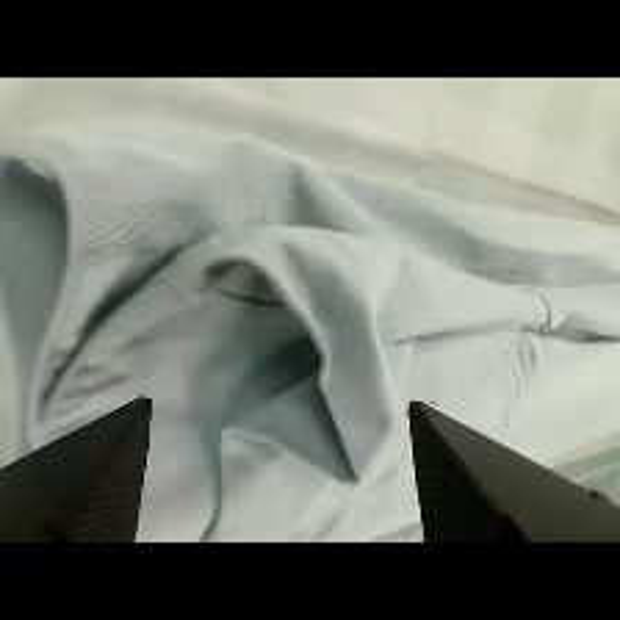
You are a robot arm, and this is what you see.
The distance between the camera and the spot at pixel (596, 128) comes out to 0.33 metres.
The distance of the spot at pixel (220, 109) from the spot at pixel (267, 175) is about 0.03 metres.
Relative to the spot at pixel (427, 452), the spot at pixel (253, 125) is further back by 0.09 metres.
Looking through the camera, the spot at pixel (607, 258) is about 0.38 metres away.
